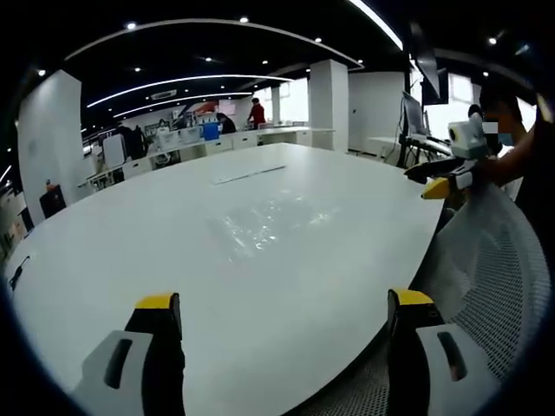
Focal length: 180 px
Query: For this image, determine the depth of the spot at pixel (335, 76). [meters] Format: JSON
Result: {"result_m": 3.483}
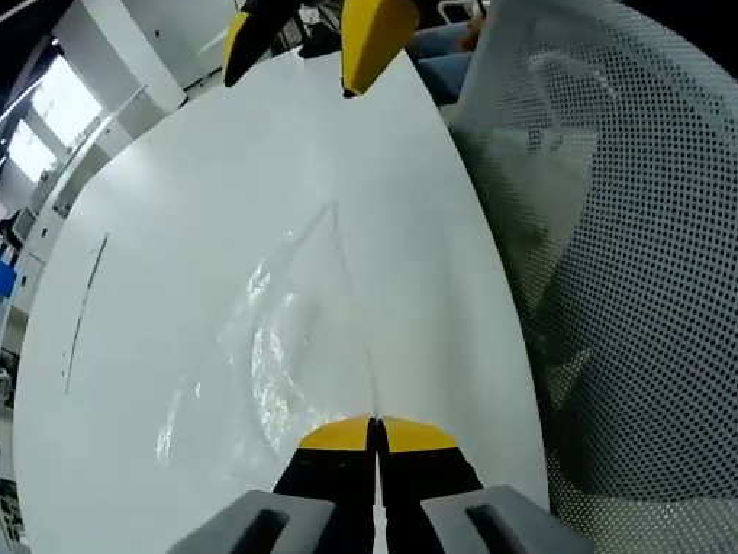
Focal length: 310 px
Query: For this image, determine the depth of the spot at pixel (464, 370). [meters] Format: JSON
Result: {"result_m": 0.171}
